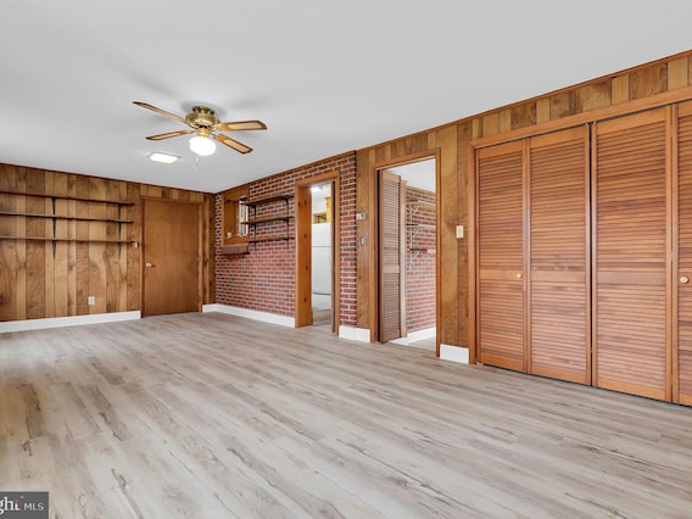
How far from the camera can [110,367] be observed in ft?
11.1

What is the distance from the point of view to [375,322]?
4.36 metres

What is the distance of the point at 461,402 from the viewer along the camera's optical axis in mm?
2467

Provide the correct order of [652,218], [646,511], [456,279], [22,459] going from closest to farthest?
[646,511]
[22,459]
[652,218]
[456,279]

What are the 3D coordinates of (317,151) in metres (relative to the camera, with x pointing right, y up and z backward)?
(-0.36, 1.38, -4.60)

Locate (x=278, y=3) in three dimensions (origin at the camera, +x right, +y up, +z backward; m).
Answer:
(-0.37, 1.40, -1.96)

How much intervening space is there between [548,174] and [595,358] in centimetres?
152

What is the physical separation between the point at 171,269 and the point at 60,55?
4.88 metres

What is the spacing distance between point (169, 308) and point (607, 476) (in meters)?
6.90

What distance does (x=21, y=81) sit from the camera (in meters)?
2.77

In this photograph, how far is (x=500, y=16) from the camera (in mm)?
2037

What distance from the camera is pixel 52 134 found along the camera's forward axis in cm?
396

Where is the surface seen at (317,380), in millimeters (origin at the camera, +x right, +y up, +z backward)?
(-235, -1007, -2971)

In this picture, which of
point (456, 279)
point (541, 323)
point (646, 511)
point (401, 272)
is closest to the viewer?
point (646, 511)

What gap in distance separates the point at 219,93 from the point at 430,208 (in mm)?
3456

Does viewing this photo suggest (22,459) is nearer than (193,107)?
Yes

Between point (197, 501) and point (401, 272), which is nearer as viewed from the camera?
point (197, 501)

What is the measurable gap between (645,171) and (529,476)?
2.27m

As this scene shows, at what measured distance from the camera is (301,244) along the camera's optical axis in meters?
5.42

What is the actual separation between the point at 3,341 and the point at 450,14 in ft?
19.6

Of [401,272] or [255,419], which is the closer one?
[255,419]

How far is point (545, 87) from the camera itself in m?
2.84

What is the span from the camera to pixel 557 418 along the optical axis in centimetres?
220
